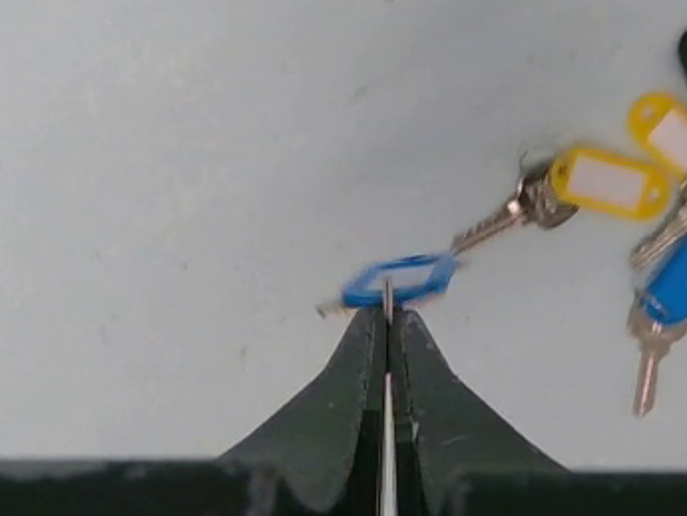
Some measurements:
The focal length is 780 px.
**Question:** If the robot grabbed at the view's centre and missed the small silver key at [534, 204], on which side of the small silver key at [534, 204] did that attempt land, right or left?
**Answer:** left

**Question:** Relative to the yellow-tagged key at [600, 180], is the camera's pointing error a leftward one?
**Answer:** yes

